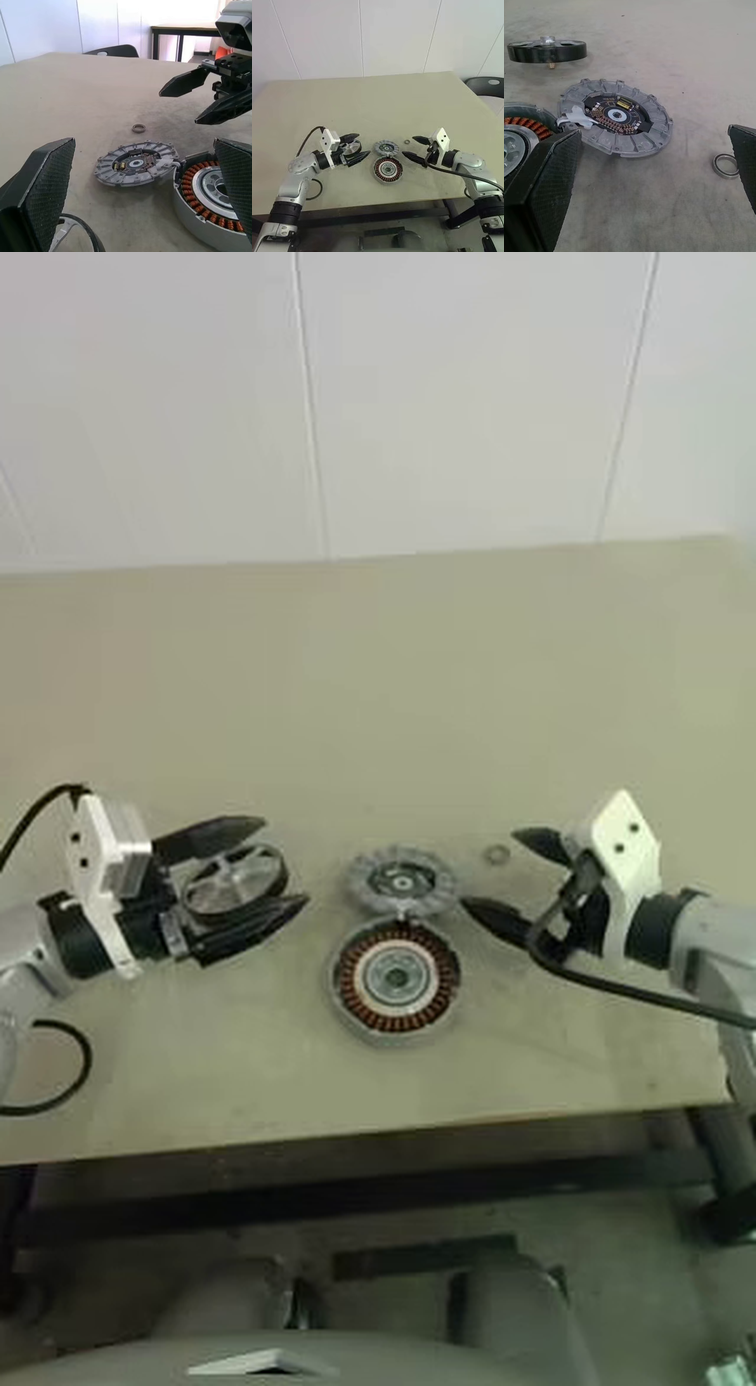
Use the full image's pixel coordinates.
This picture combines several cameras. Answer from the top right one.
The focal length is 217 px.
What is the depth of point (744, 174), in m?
0.088
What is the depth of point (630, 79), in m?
0.225
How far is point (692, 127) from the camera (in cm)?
17.7
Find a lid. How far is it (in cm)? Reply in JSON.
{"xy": [616, 123], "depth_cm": 15.3}
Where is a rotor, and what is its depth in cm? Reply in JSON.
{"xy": [547, 50], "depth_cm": 19.7}
